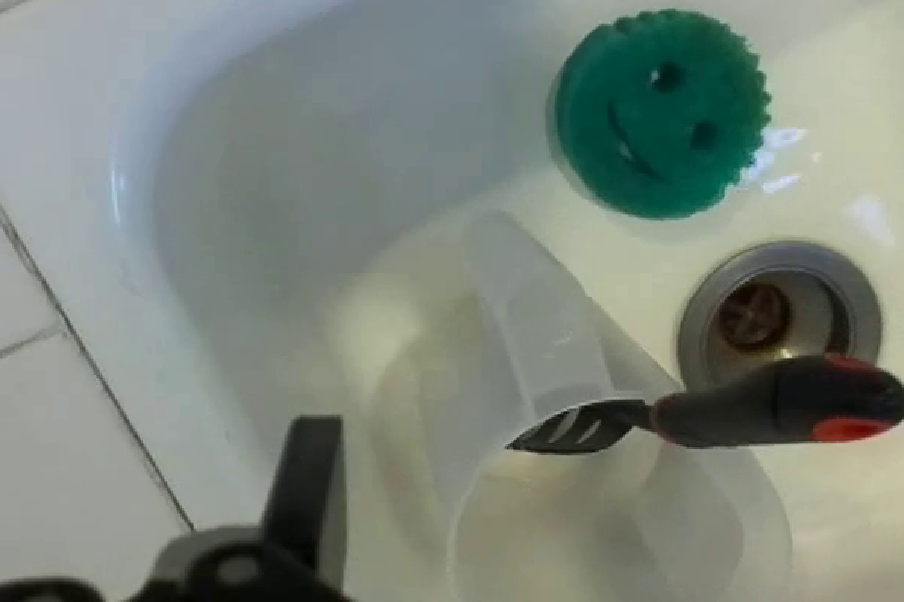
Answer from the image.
Which of these is closer to the viewer: the black spatula or the green smiley scrubber?
Answer:
The black spatula is closest.
What's the minimum gripper opening that fits around the green smiley scrubber?
Answer:
10.3 cm wide.
Can you measure the black spatula seen at column 769, row 402 to the green smiley scrubber seen at column 663, row 116?
Answer:
They're about 25.6 cm apart.
